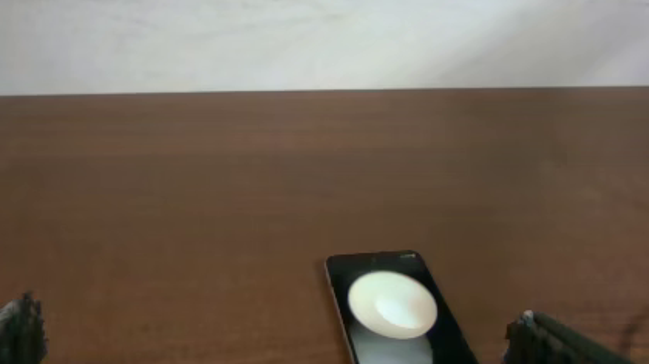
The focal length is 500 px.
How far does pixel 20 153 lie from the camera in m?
0.452

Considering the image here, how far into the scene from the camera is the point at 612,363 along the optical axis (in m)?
0.078

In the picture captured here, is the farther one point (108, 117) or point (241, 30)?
point (241, 30)

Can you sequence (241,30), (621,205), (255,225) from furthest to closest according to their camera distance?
(241,30), (621,205), (255,225)

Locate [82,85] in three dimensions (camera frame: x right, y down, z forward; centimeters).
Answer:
(-28.6, -11.4, 56.6)

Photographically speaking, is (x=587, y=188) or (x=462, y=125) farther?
(x=462, y=125)

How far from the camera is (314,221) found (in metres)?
0.405

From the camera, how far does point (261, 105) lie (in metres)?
0.580

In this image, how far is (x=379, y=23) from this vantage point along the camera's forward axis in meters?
0.601

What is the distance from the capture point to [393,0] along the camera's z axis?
590 mm

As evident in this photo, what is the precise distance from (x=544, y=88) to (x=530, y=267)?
39.3cm

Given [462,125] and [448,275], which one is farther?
[462,125]

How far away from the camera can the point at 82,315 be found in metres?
0.304

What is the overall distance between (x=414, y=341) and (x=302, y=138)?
267mm

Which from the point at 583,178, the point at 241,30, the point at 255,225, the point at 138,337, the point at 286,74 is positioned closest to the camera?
the point at 138,337

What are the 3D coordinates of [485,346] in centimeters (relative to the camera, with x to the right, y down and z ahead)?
(9.7, 10.0, 31.7)

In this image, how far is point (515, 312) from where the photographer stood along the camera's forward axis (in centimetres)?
34.3

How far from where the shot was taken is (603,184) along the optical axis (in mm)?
493

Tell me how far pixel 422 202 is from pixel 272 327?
7.41 inches

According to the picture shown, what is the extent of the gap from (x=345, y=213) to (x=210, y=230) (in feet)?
0.363

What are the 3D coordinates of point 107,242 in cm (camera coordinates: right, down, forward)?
(-16.1, 4.5, 36.1)

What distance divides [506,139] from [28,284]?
0.471 meters

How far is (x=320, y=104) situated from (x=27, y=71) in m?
0.342
